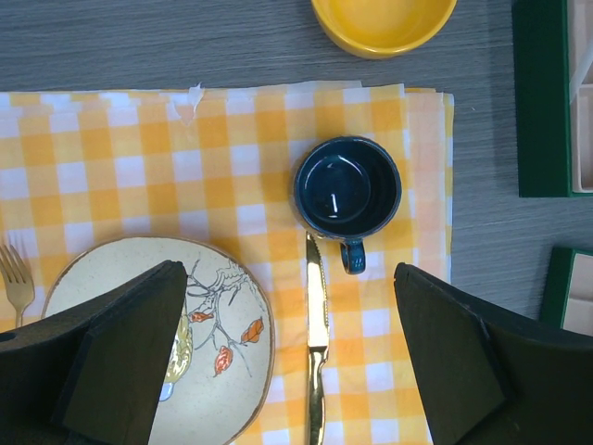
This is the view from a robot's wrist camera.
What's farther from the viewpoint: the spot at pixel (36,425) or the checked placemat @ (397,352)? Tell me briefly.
The checked placemat @ (397,352) is further away.

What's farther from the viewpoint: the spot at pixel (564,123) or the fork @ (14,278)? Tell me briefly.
The fork @ (14,278) is further away.

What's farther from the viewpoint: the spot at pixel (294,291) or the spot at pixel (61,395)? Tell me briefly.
The spot at pixel (294,291) is further away.

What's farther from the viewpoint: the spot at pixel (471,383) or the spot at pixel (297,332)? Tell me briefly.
The spot at pixel (297,332) is further away.

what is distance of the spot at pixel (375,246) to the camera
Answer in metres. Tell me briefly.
It's about 0.323 m away.

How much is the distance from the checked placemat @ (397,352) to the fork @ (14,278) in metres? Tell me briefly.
I get 0.347 m.

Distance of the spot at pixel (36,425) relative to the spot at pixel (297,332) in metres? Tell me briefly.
approx 0.272 m

